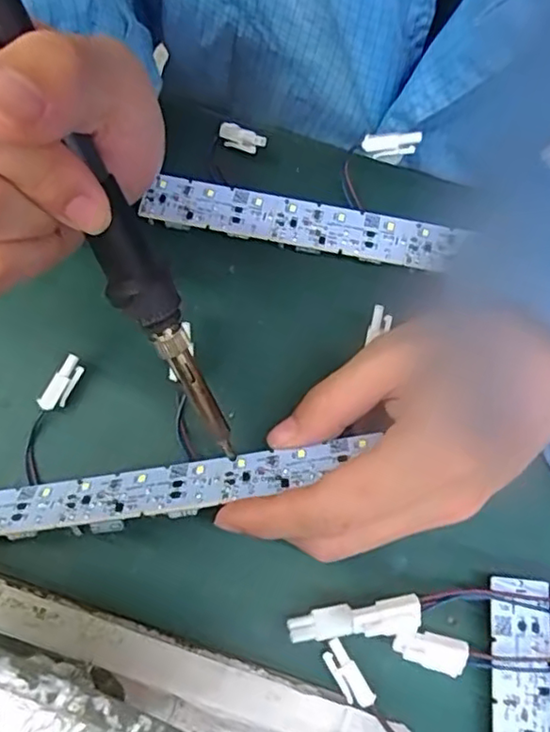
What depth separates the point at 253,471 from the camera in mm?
235

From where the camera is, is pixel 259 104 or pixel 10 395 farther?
pixel 259 104

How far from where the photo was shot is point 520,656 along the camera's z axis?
23.7 centimetres

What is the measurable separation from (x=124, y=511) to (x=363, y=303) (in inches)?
5.46

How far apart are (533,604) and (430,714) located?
2.28 inches

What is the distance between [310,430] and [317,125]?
20.1cm

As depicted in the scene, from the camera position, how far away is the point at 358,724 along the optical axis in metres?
0.24

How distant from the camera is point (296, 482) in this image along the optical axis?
0.23 meters

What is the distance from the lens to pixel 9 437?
0.27 metres

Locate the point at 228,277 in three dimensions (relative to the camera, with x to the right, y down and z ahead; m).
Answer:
(-0.023, -0.043, 0.295)

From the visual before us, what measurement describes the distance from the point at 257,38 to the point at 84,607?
0.29 meters

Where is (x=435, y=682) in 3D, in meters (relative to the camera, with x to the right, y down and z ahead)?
(0.062, 0.122, 0.239)

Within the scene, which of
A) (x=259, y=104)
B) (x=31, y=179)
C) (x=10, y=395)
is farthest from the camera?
(x=259, y=104)

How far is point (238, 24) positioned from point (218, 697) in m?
0.32

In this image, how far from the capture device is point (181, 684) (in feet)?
0.77

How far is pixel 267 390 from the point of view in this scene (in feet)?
0.91

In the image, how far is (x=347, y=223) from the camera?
11.51 inches

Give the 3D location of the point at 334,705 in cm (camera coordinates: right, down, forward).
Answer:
(2.3, 13.1, 23.7)

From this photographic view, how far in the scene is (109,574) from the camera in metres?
0.25

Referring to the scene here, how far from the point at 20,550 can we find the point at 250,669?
0.10 m

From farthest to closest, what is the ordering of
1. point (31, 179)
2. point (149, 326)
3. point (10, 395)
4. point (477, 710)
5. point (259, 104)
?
point (259, 104) > point (10, 395) > point (477, 710) > point (149, 326) > point (31, 179)

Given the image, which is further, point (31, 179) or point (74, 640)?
point (74, 640)

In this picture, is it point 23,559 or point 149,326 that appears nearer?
point 149,326
